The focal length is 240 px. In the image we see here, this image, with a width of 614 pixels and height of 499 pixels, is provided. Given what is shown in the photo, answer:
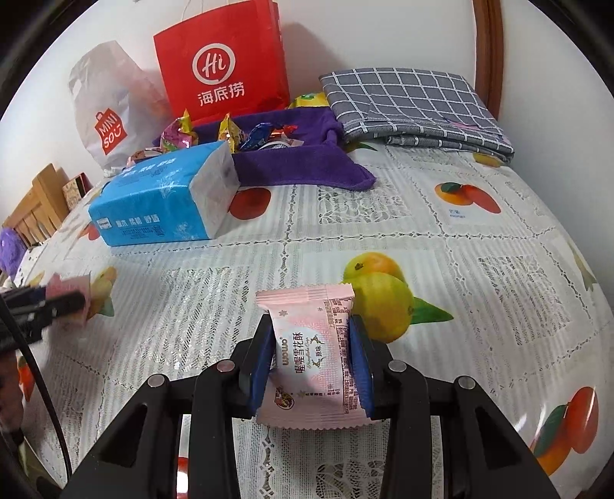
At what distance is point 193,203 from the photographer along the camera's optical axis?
0.16m

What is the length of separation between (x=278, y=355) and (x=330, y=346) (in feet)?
0.08

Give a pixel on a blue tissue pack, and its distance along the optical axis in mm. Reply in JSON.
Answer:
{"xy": [165, 200], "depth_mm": 156}

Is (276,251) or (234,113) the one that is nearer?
(276,251)

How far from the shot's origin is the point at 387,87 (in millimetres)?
340

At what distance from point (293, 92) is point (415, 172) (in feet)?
1.19

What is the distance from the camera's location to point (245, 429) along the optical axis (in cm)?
9.0

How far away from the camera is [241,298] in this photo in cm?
14.4

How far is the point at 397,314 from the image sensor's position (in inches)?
4.99

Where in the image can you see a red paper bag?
[223, 65]

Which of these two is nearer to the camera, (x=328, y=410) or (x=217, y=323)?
(x=328, y=410)

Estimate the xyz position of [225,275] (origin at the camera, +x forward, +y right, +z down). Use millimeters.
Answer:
(158, -61, 10)

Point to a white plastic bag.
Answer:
(111, 111)

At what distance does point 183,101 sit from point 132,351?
442mm

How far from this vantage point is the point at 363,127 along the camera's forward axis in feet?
0.89

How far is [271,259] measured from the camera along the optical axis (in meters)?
0.16

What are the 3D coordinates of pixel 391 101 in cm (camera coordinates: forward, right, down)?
(32.5, 13.8, -27.8)

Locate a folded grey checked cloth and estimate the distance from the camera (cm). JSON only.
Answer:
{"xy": [407, 104], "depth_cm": 32.4}

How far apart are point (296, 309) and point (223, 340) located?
0.163 ft

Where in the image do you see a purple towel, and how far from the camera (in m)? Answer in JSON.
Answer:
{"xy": [299, 161], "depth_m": 0.215}

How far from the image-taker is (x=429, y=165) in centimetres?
25.3

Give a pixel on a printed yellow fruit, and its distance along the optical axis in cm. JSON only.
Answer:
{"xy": [380, 303], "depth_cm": 13.3}

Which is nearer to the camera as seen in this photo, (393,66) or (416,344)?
(416,344)
